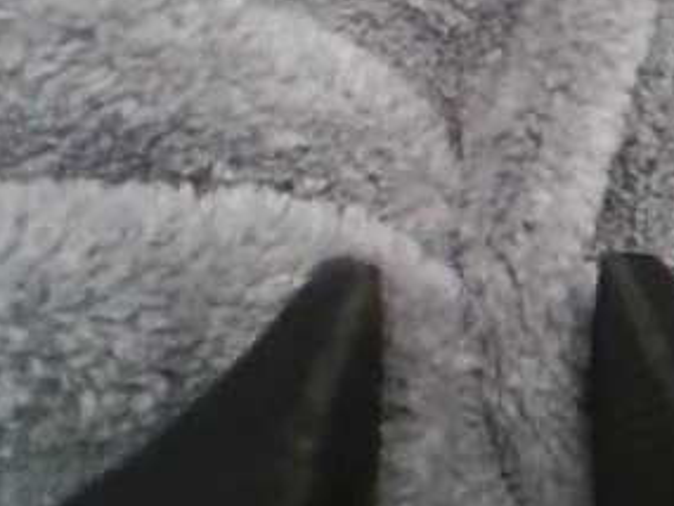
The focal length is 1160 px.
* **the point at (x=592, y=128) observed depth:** 0.12m.
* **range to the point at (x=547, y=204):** 0.12m.
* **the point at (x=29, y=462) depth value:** 0.13m.
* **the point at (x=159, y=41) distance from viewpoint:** 0.12m.
